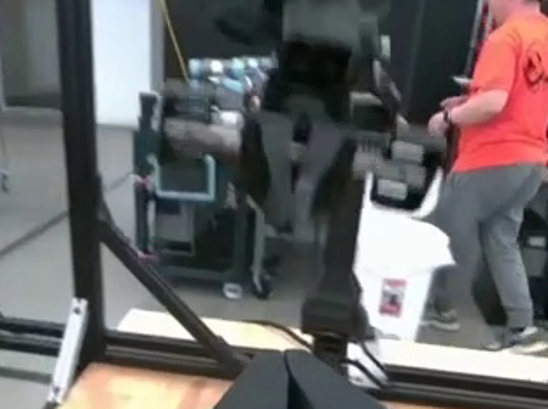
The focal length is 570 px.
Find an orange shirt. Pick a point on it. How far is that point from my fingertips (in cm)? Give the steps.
Where the fingertips would meet: at (279, 371), depth ≈ 10.9 cm
Orange shirt: at (524, 58), depth ≈ 207.5 cm
Forward = object depth - fingertip depth = 207.5 - 10.9 = 196.6 cm
Right of the fingertips ≈ 109.2 cm
Down from the fingertips ≈ -81.4 cm
Straight-line distance = √(forward² + right² + down²) = √(196.6² + 109.2² + (-81.4)²) = 239.2 cm
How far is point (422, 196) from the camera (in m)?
0.370
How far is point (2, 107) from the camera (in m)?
4.958
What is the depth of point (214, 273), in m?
3.082
